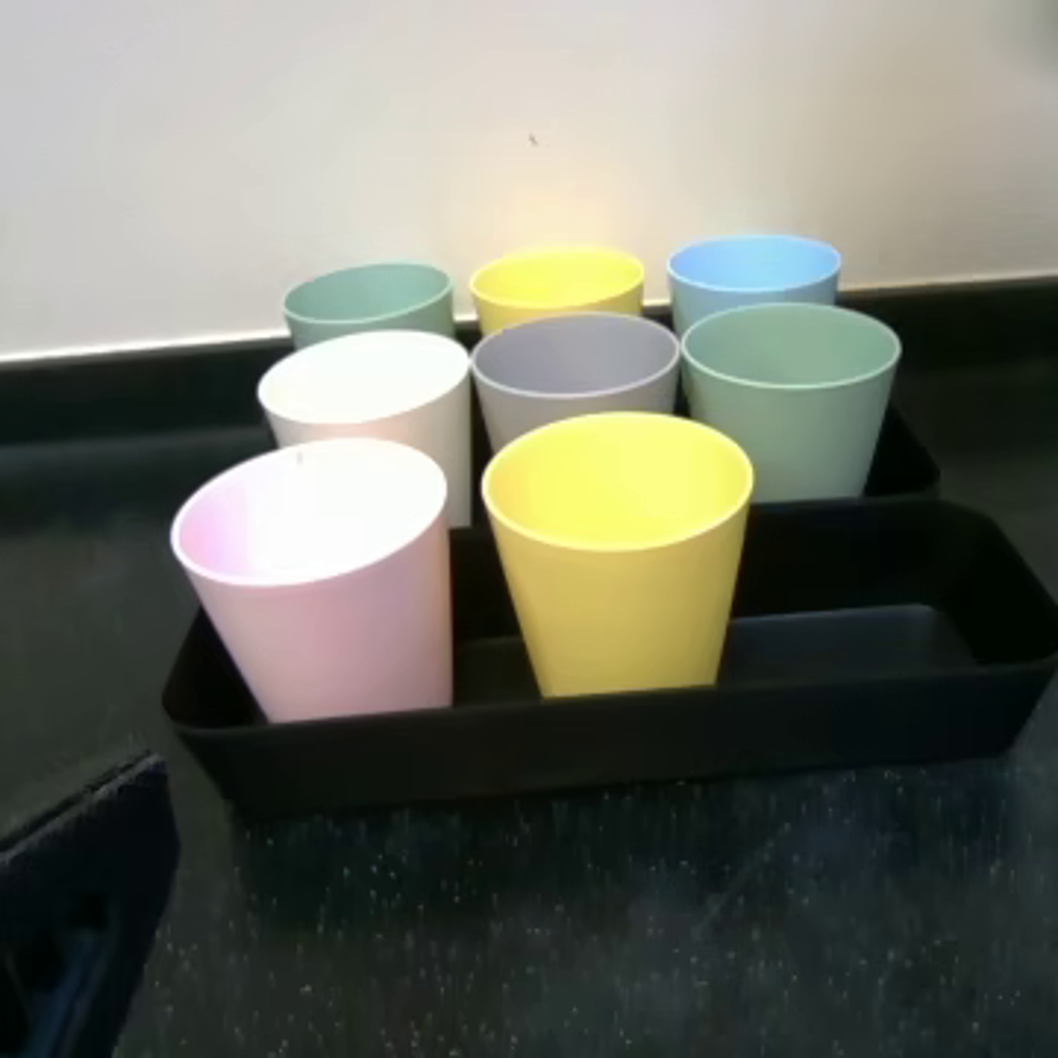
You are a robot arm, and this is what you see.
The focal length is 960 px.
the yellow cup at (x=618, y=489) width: 2.6 in.
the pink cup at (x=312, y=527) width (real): 2.6 in.
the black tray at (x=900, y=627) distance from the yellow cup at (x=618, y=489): 4.6 in.
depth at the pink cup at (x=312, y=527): 11.8 in.
